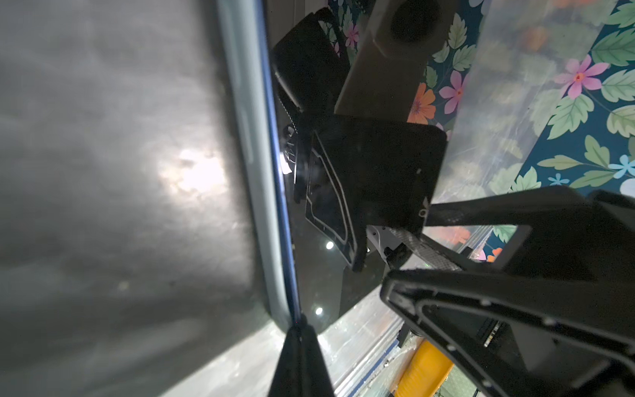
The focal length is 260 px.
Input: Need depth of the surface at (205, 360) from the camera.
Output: around 8.2 cm
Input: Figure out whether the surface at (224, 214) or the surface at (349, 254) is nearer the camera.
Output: the surface at (224, 214)
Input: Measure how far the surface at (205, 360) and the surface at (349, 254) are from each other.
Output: around 6.3 cm
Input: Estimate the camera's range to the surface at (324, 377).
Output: around 7.1 cm
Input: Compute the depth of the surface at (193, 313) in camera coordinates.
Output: around 6.9 cm
